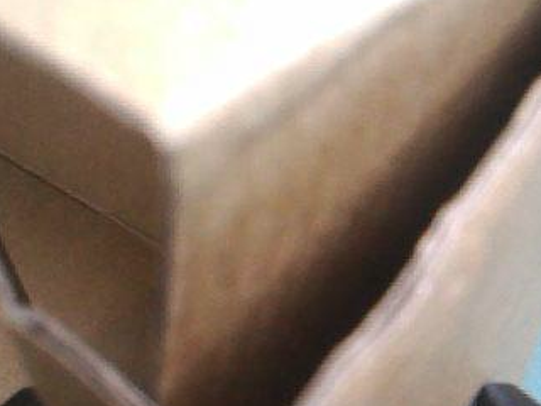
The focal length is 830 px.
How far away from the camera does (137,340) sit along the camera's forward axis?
0.25m

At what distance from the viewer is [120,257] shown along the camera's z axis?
0.27 meters

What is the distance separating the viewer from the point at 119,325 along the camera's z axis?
255mm

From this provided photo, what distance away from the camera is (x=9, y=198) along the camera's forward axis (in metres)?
0.28
